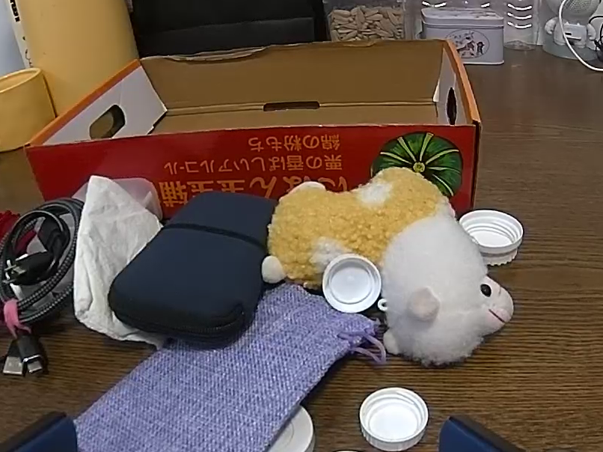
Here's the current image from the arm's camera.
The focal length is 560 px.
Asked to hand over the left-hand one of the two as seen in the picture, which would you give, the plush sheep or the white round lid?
the white round lid

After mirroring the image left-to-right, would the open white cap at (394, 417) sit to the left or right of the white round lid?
left

